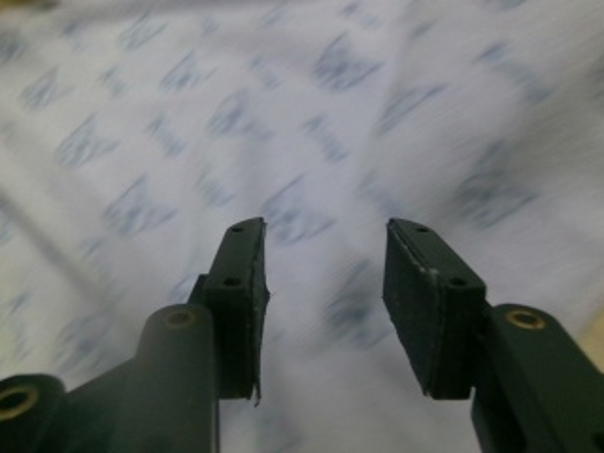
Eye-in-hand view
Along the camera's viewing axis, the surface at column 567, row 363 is 59 millimeters out.
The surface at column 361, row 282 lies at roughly 147 millimeters from the camera.
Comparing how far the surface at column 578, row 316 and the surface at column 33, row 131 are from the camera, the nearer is the surface at column 578, row 316.
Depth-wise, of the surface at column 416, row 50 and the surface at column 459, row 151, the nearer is the surface at column 459, row 151.
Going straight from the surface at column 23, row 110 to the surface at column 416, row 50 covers 204 millimeters.
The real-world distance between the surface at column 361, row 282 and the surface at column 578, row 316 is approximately 69 millimeters.
